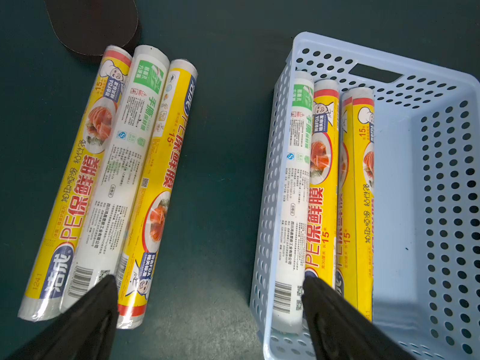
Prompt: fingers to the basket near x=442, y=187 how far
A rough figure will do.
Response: Close to 362 mm.

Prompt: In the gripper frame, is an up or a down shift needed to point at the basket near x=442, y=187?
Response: Go down.

